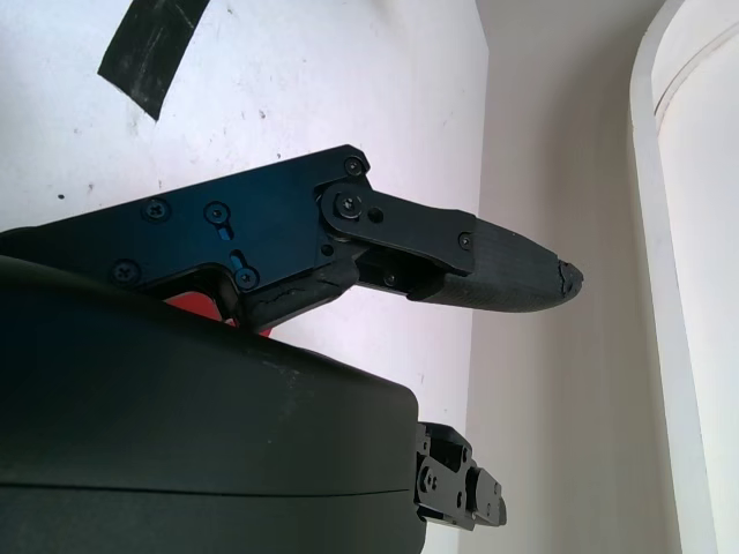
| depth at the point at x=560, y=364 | 28 in |
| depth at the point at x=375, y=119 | 16 in |
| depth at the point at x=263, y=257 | 3 in |
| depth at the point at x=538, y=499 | 25 in |
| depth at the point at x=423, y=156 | 21 in |
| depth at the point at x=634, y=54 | 34 in |
